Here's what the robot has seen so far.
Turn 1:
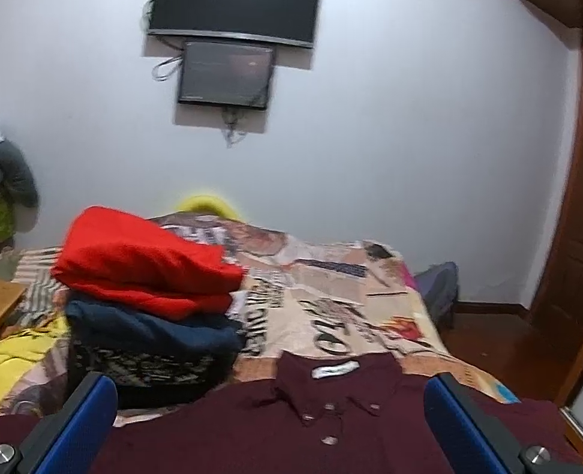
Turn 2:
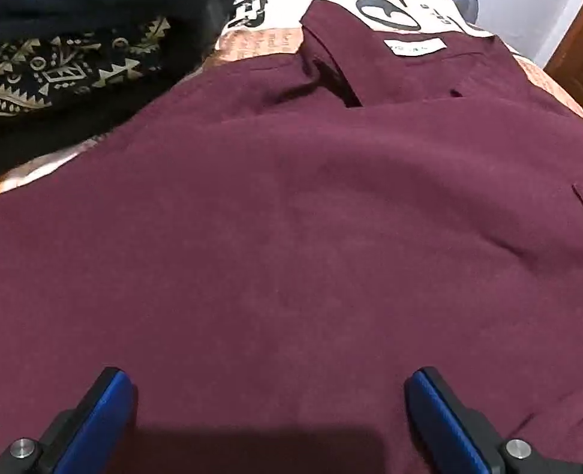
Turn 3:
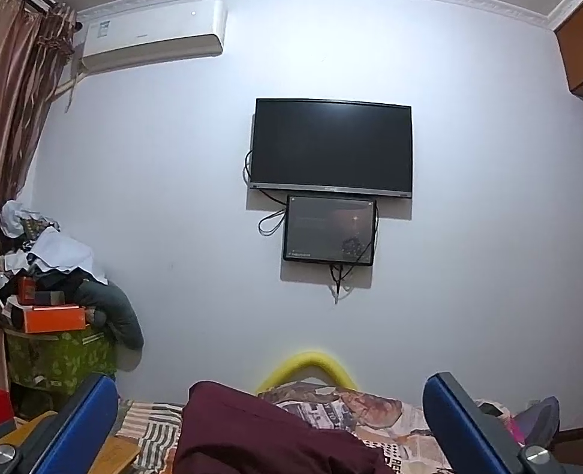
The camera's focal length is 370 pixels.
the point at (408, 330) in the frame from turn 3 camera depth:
5.3 feet
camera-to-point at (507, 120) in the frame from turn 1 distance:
5.9 feet
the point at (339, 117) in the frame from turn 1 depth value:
5.4 feet
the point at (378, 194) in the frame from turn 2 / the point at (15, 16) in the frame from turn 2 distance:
0.7 feet
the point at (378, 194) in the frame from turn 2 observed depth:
0.5 feet
